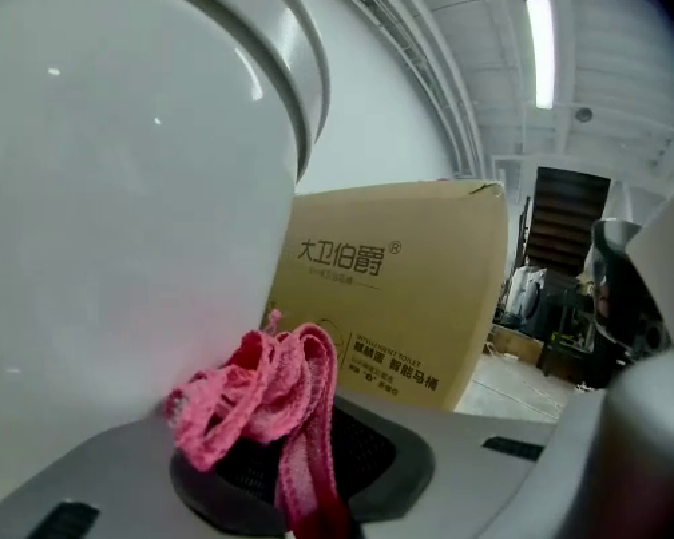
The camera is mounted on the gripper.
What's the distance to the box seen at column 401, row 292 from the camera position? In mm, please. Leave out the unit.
480
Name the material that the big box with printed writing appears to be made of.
Brown cardboard
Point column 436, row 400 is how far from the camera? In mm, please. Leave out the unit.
380
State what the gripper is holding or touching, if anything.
A pink cloth, it seems
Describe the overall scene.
A smooth, glossy white object fills the left side, next to a grey surface with a dark mesh-like patch and a crumpled pink cloth. Behind it stands a large brown carton printed with Chinese characters. The background looks like a workshop or warehouse, with white walls, a bright ceiling light and assorted dark equipment.
